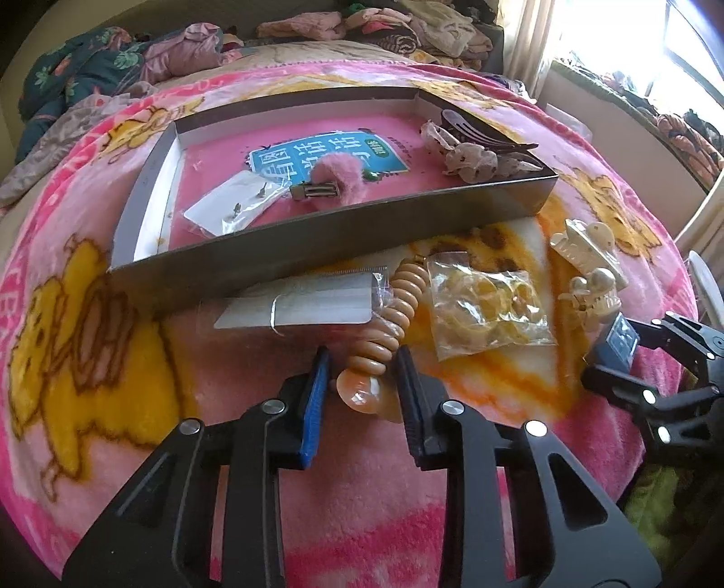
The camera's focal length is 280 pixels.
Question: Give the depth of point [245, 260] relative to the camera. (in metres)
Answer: I'd estimate 0.118 metres.

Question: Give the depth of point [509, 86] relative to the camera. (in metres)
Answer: I'd estimate 1.014 metres.

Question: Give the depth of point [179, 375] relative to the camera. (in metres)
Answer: I'd estimate 0.107 metres.

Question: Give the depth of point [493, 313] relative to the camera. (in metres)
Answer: I'd estimate 0.132 metres.

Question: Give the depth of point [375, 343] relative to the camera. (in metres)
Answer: I'd estimate 0.113 metres.

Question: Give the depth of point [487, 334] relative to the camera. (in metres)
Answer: I'd estimate 0.128 metres.

